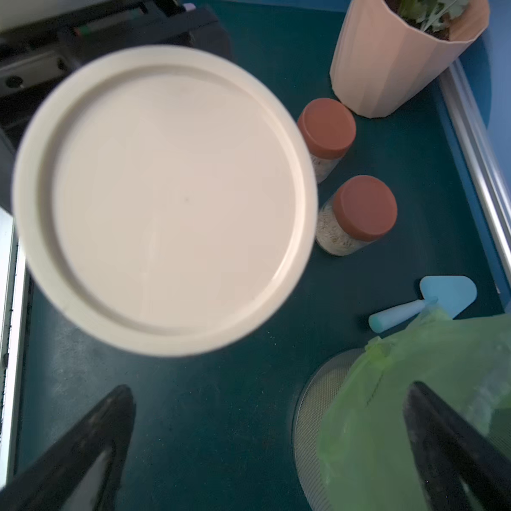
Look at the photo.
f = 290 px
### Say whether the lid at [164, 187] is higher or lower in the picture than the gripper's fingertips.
Higher.

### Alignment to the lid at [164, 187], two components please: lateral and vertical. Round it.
Left 3 centimeters, up 6 centimeters.

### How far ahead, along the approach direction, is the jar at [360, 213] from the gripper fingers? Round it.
28 centimeters.

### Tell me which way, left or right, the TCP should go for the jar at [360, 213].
Right.

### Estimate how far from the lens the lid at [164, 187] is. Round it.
8 centimeters.

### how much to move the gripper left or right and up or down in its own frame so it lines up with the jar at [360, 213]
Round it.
Right 12 centimeters, down 5 centimeters.

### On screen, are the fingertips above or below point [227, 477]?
Above.

